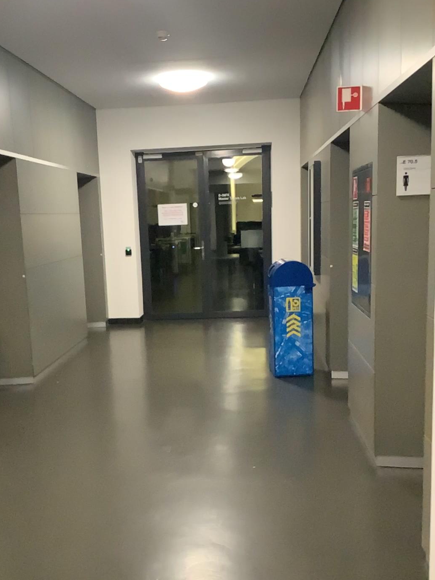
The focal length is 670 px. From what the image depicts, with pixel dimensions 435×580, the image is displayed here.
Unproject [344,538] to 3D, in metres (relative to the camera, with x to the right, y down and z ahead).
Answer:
(0.59, 1.15, 3.11)

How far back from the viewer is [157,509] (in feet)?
11.3

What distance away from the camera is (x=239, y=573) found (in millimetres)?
2820

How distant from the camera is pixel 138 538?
124 inches

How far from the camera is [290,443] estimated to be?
14.5 feet

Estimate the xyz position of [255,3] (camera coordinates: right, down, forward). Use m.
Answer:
(0.26, -2.00, 4.84)

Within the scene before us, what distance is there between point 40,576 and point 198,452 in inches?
63.6

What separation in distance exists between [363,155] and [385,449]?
180 centimetres

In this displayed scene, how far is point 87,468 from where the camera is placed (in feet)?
13.2

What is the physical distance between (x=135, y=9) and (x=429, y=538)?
4.01 metres

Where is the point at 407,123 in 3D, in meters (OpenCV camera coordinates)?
(1.00, -0.88, 3.67)

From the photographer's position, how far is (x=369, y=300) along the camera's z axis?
392 centimetres

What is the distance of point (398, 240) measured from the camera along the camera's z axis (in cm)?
386

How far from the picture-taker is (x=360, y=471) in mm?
3904

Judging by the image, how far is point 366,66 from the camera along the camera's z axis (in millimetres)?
3959

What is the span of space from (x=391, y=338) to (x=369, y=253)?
1.68 feet
